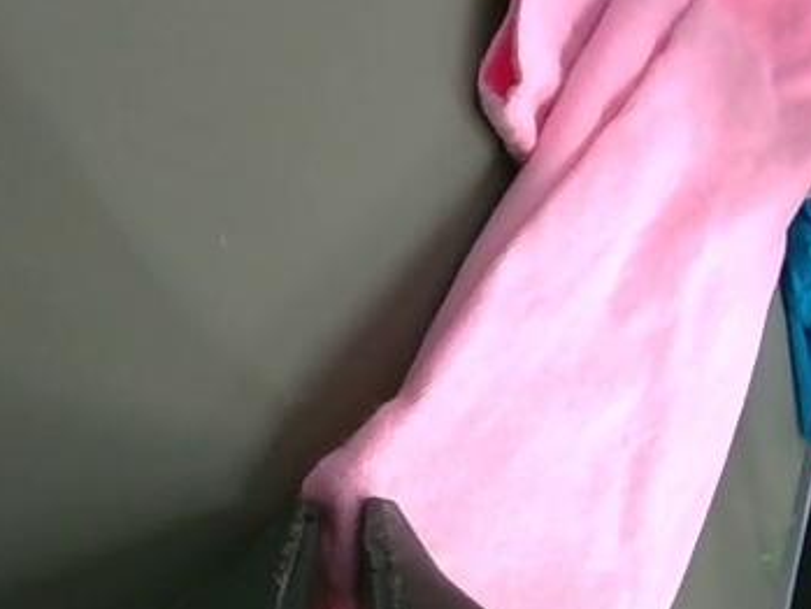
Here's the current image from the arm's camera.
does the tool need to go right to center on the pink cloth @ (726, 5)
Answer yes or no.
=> yes
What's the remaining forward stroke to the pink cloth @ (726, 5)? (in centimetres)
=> 20.6 centimetres
